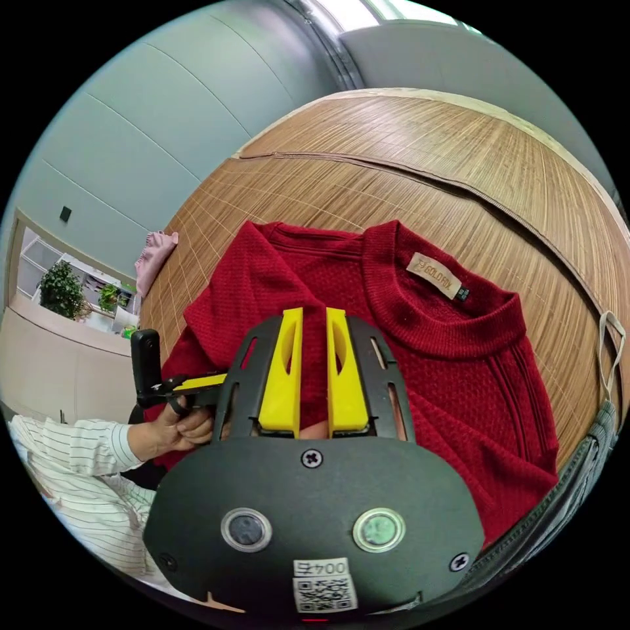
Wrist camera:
Is it the point at [224, 240] or the point at [419, 315] that's closer to the camera? -> The point at [419, 315].
Let me check the distance from the point at [157, 265] to the point at [363, 272]. A rough figure will do. Say it as you would aloud. -> Seventy-eight centimetres.
How far is the point at [157, 265] from me, looking through this camera? A rough figure will do. Say it as you would aloud. -> Fifty-five centimetres.
Which sits in front relative to the camera, the point at [401, 189] or the point at [432, 361]? -> The point at [432, 361].
Depth to the point at [363, 272], please. A rough figure will do. Say it as you would aloud. -> Twenty centimetres.
Looking at this photo, what's the depth of the point at [395, 318]? A rough figure will do. Say it as you would aloud. -> Seventeen centimetres.
Please compute the straight-line distance between the point at [224, 240] and the point at [432, 361]. A rough figure will do. Say it as you would aloud. -> Forty-six centimetres.
Estimate, in the real 3D scene, the distance from the point at [401, 189] to the point at [419, 315]. A rough figure will do. Say it as you would aloud. -> Twenty-one centimetres.
